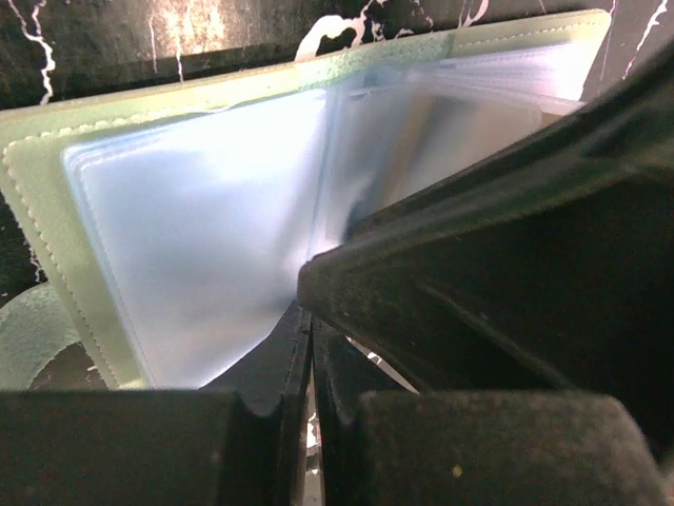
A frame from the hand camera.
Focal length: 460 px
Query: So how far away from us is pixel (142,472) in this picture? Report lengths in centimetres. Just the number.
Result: 2.9
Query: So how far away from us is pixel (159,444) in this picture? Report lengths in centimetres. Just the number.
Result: 3.0
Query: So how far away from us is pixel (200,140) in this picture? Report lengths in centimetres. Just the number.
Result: 9.4
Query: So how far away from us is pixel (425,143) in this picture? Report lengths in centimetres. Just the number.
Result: 12.5
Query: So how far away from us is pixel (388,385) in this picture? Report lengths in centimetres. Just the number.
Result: 8.2
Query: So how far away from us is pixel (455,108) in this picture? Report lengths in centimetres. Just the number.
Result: 12.1
